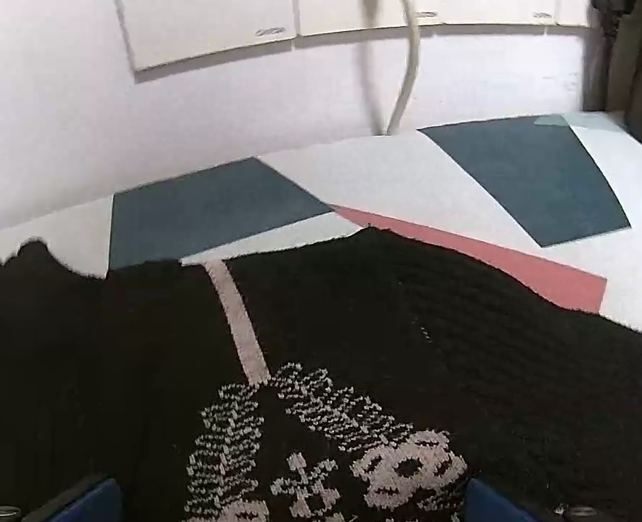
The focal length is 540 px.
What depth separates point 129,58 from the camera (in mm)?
214

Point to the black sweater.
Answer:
(362, 380)

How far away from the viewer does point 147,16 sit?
204 millimetres

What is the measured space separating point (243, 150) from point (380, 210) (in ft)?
0.249

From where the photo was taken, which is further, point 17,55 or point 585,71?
point 585,71

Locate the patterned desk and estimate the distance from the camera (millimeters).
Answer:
[544, 176], 255 millimeters

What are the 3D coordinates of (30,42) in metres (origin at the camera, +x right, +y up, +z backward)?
(-0.119, 0.098, -0.192)

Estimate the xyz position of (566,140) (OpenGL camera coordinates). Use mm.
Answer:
(140, 74, -285)

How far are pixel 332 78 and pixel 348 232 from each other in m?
0.083

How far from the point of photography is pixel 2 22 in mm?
182

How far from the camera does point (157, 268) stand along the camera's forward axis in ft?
0.666

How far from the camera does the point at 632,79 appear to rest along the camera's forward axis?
0.302 meters

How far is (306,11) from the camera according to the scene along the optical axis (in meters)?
0.224

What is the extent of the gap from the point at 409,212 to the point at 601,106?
0.191 m

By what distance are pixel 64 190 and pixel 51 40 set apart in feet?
0.252

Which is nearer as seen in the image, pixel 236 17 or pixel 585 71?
pixel 236 17

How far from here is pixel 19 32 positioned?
18.8cm

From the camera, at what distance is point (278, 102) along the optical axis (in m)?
0.251
